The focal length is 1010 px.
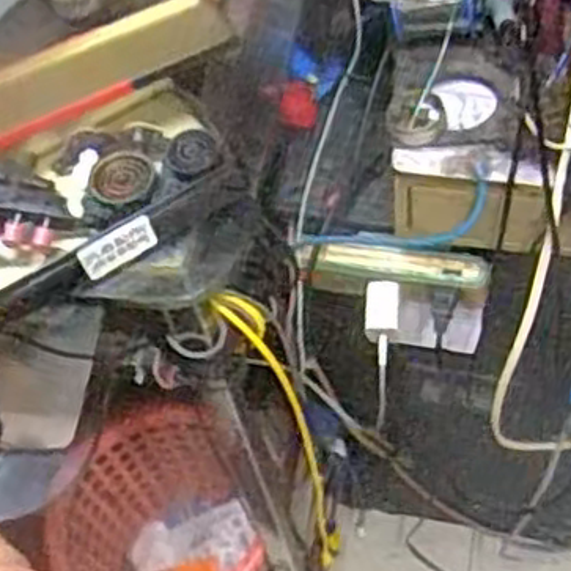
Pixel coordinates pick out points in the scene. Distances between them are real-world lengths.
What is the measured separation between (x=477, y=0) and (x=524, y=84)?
8.1 centimetres

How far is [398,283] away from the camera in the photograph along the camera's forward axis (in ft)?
2.86

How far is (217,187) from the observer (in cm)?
69.0

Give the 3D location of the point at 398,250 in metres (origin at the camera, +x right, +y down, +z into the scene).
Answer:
(0.096, -0.029, 0.851)

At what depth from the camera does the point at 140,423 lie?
1.28 metres

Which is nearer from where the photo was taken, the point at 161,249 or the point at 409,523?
the point at 161,249

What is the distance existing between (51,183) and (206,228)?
0.376 ft

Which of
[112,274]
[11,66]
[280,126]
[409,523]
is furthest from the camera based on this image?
[409,523]

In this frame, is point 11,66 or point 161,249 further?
point 11,66

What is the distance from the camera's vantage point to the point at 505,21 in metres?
0.79

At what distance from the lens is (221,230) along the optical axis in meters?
0.69

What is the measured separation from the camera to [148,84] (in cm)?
73.6

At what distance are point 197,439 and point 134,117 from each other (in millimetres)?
610

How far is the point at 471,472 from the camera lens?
118.0cm

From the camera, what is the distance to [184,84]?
2.468ft

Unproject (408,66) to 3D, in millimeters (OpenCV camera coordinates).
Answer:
(102, -182, 838)

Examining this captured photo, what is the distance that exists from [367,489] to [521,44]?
70.2cm

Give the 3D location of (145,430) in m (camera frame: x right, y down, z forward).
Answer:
(-0.174, 0.182, 1.282)

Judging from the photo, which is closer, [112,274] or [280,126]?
[112,274]

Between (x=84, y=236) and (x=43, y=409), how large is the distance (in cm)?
16.4

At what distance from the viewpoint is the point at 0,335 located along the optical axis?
2.673ft

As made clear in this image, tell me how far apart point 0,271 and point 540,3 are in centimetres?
44.7

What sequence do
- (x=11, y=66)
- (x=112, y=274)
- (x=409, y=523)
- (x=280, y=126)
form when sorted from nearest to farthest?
1. (x=112, y=274)
2. (x=11, y=66)
3. (x=280, y=126)
4. (x=409, y=523)
